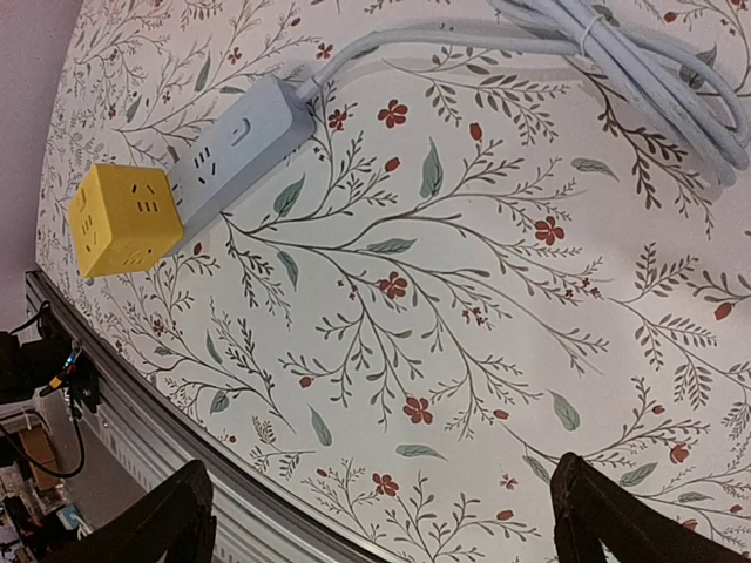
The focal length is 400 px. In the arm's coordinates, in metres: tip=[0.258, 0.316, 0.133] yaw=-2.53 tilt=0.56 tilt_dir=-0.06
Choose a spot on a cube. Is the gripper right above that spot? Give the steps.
Cube: pixel (123, 219)
Where the gripper would land: (483, 356)
Error right in the image ≈ -0.198 m
Error up in the image ≈ 0.082 m
Image right, in the arm's axes = (cos(yaw), sin(yaw)) = (cos(-2.53), sin(-2.53)) = (-0.819, -0.574)
Image up, in the arm's axes = (-sin(yaw), cos(yaw)) = (0.574, -0.819)
Move = error right × image right + error up × image up = -0.198 × (-0.819, -0.574) + 0.082 × (0.574, -0.819) = (0.209, 0.046) m
Goal = tip + move = (0.258, 0.316) + (0.209, 0.046) = (0.467, 0.362) m
Length of the move = √(0.209² + 0.046²) = 0.214 m
Lined up (within 0.02 m)? 0.214 ≥ 0.02, so no
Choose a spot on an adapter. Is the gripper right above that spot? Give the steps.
Adapter: pixel (266, 123)
Where the gripper would land: (483, 356)
Error right in the image ≈ -0.114 m
Error up in the image ≈ 0.132 m
Image right, in the arm's axes = (cos(yaw), sin(yaw)) = (cos(-2.53), sin(-2.53)) = (-0.819, -0.574)
Image up, in the arm's axes = (-sin(yaw), cos(yaw)) = (0.574, -0.819)
Move = error right × image right + error up × image up = -0.114 × (-0.819, -0.574) + 0.132 × (0.574, -0.819) = (0.169, -0.043) m
Goal = tip + move = (0.258, 0.316) + (0.169, -0.043) = (0.427, 0.273) m
Length of the move = √(0.169² + (-0.043)²) = 0.174 m
Lined up (within 0.02 m)? 0.174 ≥ 0.02, so no
